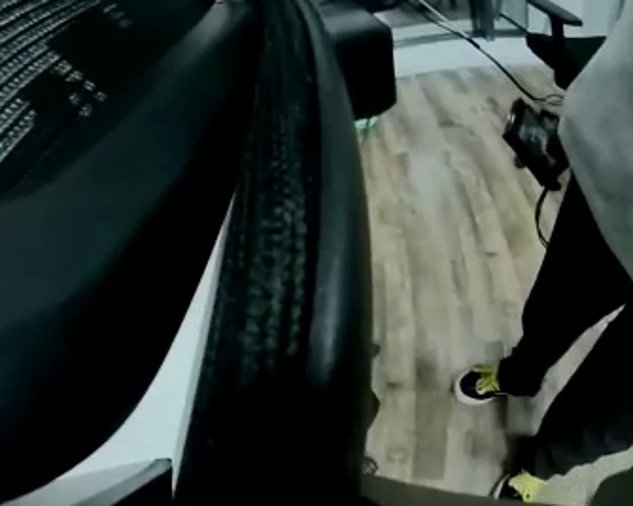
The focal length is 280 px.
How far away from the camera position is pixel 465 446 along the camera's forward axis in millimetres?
807

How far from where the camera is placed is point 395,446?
850 millimetres

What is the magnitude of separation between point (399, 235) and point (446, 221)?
21.1 centimetres

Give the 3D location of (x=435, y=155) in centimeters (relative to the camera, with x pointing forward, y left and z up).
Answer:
(152.1, -61.2, 49.6)

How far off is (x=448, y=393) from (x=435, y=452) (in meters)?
0.196

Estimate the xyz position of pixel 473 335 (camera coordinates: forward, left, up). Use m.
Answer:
(1.007, -0.570, -0.262)

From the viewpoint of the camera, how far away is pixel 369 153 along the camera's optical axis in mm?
1656

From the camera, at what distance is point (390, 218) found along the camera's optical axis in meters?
1.378

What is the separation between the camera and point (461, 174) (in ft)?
4.636

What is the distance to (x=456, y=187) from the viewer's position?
4.516 ft

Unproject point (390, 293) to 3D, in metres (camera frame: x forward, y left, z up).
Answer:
(1.173, -0.294, -0.153)

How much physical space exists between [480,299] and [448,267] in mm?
173

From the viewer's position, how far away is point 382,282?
1211 millimetres

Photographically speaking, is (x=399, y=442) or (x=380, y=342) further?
(x=380, y=342)

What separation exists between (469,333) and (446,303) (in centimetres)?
13.7

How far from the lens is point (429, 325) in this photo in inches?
41.89

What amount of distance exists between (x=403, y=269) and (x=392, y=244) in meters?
0.128

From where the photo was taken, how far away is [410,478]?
2.554 feet

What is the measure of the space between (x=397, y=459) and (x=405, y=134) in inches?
61.77
